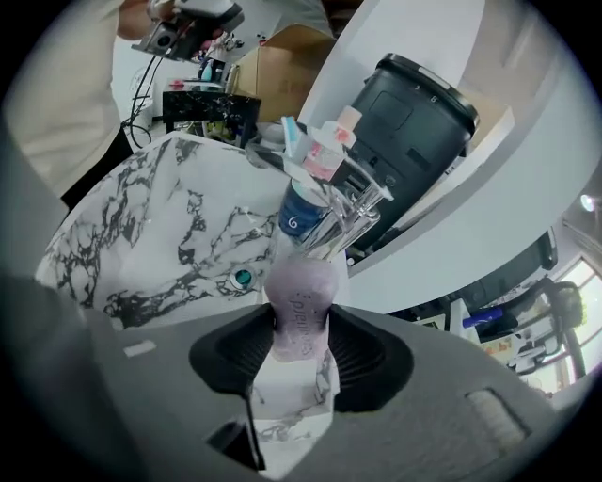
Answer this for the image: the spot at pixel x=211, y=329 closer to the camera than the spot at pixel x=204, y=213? yep
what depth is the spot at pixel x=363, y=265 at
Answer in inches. 22.5 in
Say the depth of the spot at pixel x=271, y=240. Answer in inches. 14.9 in
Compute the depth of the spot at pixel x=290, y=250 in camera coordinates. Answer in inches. 8.9 in
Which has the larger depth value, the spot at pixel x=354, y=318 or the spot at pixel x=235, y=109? the spot at pixel x=235, y=109
